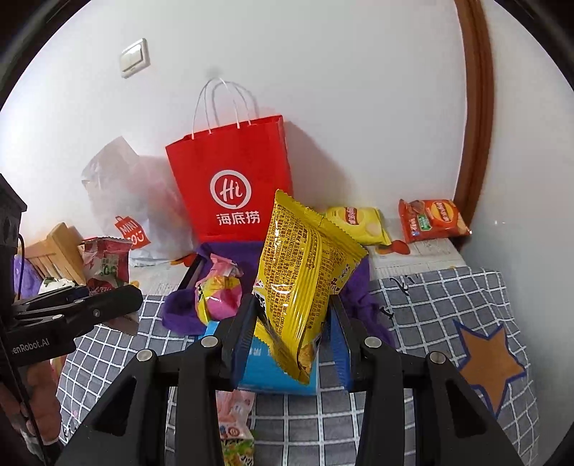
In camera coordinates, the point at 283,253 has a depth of 0.103 m.
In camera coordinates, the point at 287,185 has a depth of 0.393 m.
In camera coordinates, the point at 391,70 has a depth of 0.318 m.
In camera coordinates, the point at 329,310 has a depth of 0.105 m.
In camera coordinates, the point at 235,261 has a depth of 0.468 m.
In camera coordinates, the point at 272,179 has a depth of 0.387 m.
